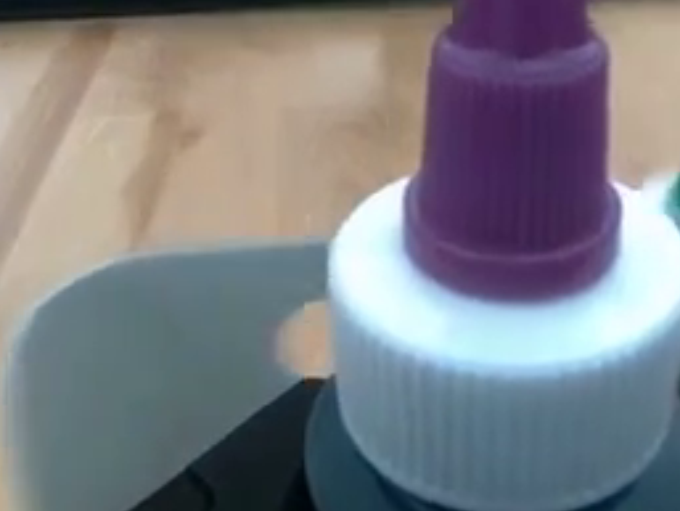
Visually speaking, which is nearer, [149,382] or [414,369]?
[414,369]

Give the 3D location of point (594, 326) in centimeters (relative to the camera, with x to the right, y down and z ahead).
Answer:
(1.9, 0.5, 6.1)

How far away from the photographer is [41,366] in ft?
0.448

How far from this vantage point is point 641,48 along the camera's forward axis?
0.426m

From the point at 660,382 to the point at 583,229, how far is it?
13mm

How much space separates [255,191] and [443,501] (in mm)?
266

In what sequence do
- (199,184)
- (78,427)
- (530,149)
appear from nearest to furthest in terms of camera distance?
1. (530,149)
2. (78,427)
3. (199,184)

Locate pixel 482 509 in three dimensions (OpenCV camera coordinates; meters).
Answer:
(0.011, 0.020, 0.066)

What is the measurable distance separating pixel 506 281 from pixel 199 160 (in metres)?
0.296

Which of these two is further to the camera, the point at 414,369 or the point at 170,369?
the point at 170,369

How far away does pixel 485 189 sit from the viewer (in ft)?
0.200

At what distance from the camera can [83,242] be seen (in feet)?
0.994

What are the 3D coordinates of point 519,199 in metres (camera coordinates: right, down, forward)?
(0.013, -0.004, 0.061)

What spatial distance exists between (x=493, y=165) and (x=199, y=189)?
0.913ft

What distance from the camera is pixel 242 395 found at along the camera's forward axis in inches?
6.25

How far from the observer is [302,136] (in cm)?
36.2

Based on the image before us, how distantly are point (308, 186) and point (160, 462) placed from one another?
0.602 feet

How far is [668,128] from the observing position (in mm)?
356

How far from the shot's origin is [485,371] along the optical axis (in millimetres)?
60

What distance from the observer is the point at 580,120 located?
0.059 m

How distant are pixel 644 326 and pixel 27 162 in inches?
12.94

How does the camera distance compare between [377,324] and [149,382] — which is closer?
[377,324]

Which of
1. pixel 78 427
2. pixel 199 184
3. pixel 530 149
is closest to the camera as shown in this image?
pixel 530 149
